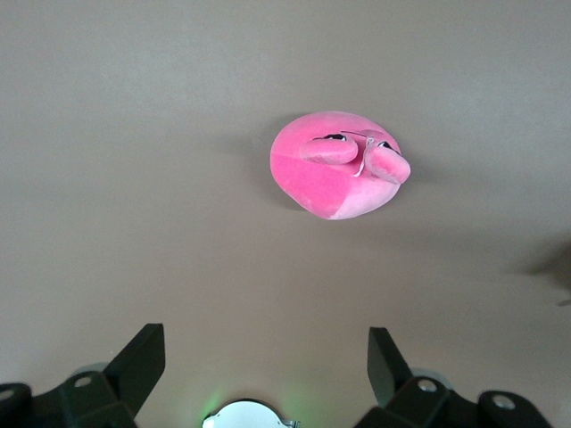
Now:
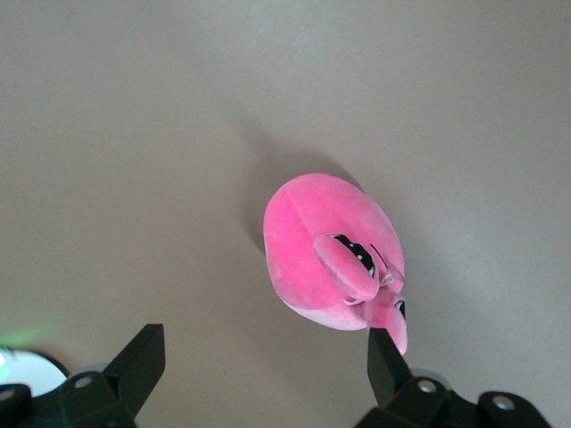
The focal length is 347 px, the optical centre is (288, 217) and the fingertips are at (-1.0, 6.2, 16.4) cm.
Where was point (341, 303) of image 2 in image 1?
[353, 178]
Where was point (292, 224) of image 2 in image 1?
[289, 165]
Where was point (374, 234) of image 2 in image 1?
[339, 125]
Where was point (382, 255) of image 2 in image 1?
[354, 131]
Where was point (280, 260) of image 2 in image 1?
[302, 192]
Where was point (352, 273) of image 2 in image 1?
[328, 146]
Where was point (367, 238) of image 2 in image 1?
[335, 130]
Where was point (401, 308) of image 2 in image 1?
[385, 145]
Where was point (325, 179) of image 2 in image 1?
[289, 125]
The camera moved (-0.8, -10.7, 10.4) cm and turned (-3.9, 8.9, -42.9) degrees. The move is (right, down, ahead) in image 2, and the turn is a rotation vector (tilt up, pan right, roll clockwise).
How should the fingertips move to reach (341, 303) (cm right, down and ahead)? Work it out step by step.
Match in image 1: (353, 178)
Lens distortion: small
With the camera's turn undone = (353, 178) rotated by (3.9, -8.9, 42.9) degrees = (321, 192)
Parallax in y = 192 - 303 = -111 px
Pixels from centre = 192 - 217 = -25 px
Depth = (focal length * move down - pixels from centre * move ahead) / parallax = (347 * (-10.7) - (-25) * 10.4) / (-111) = (-3712.9 - (-260)) / (-111) = -3452.9 / (-111) = 31.1 cm
Right of the camera = (x - centre x) * depth / focal length = (341 - 288) * 31.1 / 347 = 4.8 cm
Down from the camera = (y - centre y) * depth / focal length = (303 - 217) * 31.1 / 347 = 7.7 cm
From the fingertips = (right, down, depth) - fingertips = (4.8, 7.7, 31.1) - (-1.0, 6.2, 16.4) = (5.8, 1.5, 14.7) cm
Between the fingers? no
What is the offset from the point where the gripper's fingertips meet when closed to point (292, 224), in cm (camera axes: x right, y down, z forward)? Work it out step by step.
Match in image 1: (289, 165)
Lens distortion: small
With the camera's turn undone = (289, 165) rotated by (3.9, -8.9, 42.9) degrees = (284, 138)
Parallax in y = 138 - 224 = -86 px
Pixels from centre = 138 - 217 = -79 px
Depth = (focal length * move down - pixels from centre * move ahead) / parallax = (347 * (-10.7) - (-79) * 10.4) / (-86) = (-3712.9 - (-821.6)) / (-86) = -2891.3 / (-86) = 33.6 cm
Right of the camera = (x - centre x) * depth / focal length = (292 - 288) * 33.6 / 347 = 0.4 cm
Down from the camera = (y - centre y) * depth / focal length = (224 - 217) * 33.6 / 347 = 0.7 cm
From the fingertips = (right, down, depth) - fingertips = (0.4, 0.7, 33.6) - (-1.0, 6.2, 16.4) = (1.4, -5.5, 17.2) cm
Between the fingers? no
